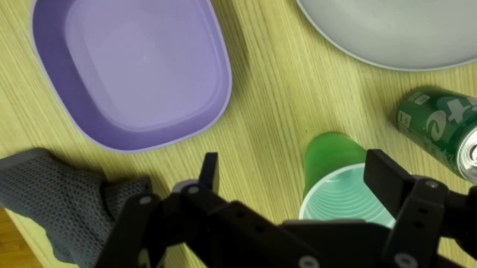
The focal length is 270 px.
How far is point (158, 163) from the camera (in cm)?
32.1
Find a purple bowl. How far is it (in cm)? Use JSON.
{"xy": [145, 67], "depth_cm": 28.9}
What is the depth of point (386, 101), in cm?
27.5
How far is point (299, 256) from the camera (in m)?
0.07
